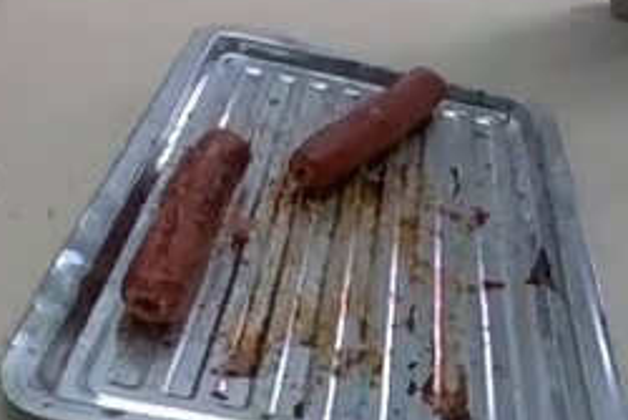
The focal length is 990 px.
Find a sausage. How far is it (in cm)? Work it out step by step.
Location: (174, 252)
Edges: (158, 214), (216, 239)
Size in the image = √((216 - 158)² + (239 - 214)²) = 63 px
Physical size ≈ 1.7 cm
Distance from the camera = focal length × physical size / size in the image = 990 × 1.7 / 63 = 26.7 cm
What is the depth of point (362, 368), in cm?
24.5
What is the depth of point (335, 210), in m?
0.313
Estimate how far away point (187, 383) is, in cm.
23.2
